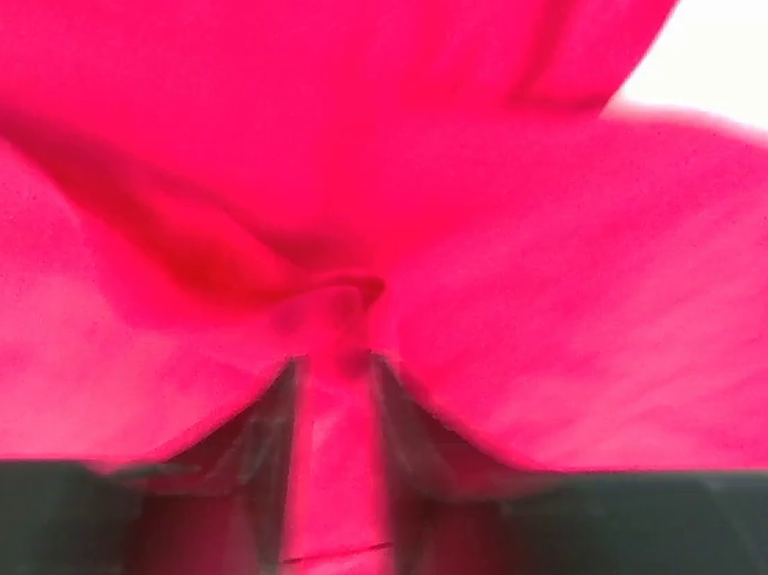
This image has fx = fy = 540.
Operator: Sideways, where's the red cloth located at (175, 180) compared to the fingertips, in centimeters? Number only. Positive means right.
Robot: -4.4
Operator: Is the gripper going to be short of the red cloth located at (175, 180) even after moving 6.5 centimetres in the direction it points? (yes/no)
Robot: no
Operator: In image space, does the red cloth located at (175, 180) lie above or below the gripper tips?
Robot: above
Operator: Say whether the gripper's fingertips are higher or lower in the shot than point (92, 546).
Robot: higher
